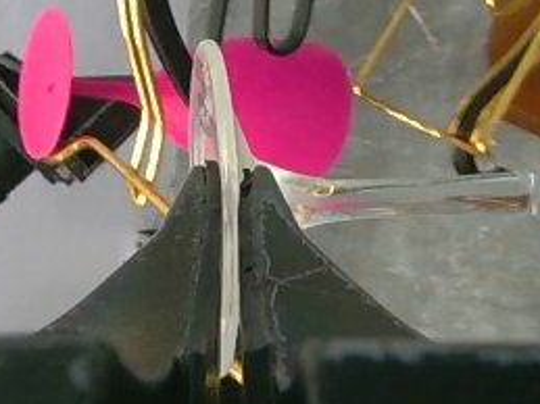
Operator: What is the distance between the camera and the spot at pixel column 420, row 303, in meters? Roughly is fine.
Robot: about 0.59 meters
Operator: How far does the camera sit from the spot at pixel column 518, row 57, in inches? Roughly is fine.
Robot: about 17 inches
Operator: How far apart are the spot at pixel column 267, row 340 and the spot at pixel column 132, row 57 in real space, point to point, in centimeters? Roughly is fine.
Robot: about 24 centimeters
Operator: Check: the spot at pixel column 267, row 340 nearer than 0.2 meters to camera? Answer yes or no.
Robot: yes
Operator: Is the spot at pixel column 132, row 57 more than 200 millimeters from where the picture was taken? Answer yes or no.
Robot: yes
